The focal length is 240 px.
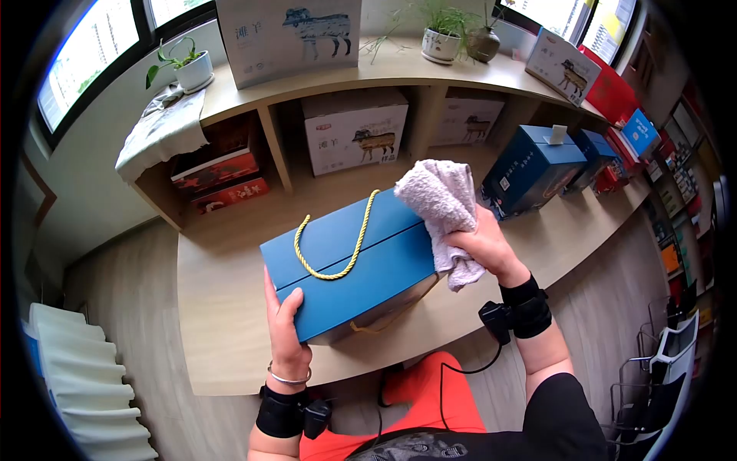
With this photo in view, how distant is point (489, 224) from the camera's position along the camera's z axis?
0.291m

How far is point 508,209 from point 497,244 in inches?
21.06

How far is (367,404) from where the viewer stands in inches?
31.69

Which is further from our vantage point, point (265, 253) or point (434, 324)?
point (434, 324)

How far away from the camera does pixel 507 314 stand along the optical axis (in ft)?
0.923

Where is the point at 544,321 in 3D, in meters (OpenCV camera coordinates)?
(0.244, 0.120, 0.249)

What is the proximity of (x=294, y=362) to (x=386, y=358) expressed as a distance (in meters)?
0.387

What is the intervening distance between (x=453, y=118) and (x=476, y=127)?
0.179 m

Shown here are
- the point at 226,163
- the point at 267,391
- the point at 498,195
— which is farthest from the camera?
the point at 498,195

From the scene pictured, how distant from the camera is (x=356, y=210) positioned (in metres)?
0.356

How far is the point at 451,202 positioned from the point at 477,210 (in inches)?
2.47

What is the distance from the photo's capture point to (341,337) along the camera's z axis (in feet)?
1.981

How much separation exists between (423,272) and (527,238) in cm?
70.6

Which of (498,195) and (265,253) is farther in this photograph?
(498,195)

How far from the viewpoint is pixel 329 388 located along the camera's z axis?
763 mm

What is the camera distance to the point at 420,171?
0.268 meters

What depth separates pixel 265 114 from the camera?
0.459m

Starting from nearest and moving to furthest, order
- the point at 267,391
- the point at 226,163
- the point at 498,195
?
the point at 267,391, the point at 226,163, the point at 498,195

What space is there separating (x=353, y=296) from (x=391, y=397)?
790mm

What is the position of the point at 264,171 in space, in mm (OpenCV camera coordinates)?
(-391, -236, 781)

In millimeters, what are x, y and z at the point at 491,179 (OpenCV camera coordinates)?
(433, -202, 754)

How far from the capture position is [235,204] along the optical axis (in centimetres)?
75.1
